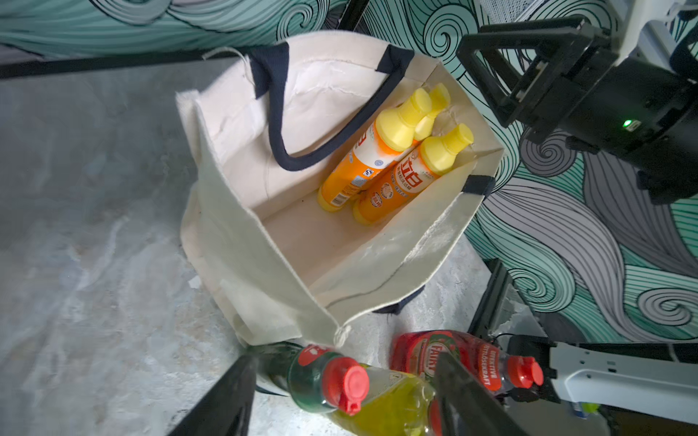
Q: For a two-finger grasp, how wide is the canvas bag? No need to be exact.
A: About 19 cm.
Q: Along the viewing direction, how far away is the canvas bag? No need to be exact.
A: About 22 cm.
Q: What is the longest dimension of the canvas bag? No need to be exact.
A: About 41 cm.
